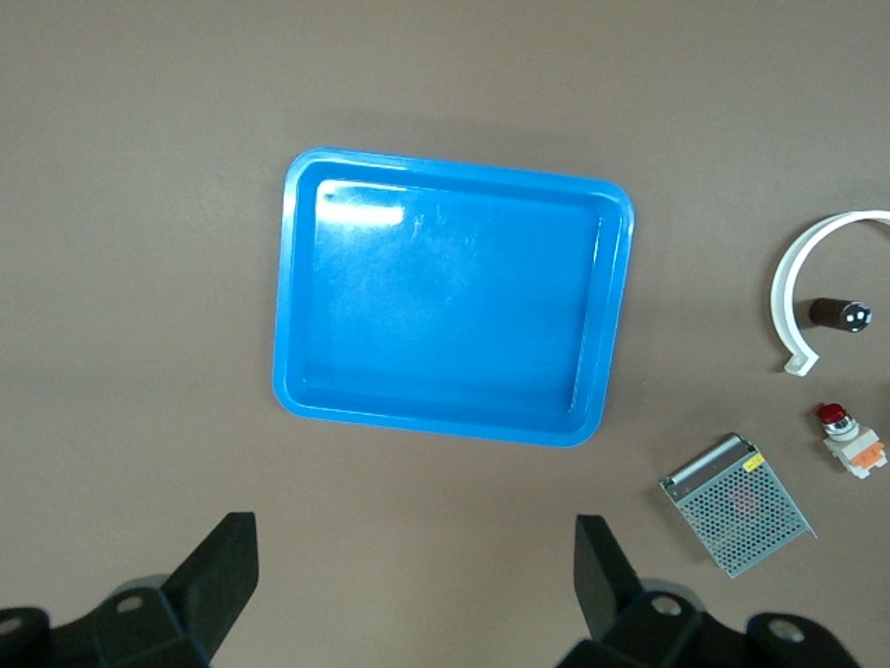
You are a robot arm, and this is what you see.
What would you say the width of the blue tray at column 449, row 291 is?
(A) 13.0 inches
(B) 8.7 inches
A
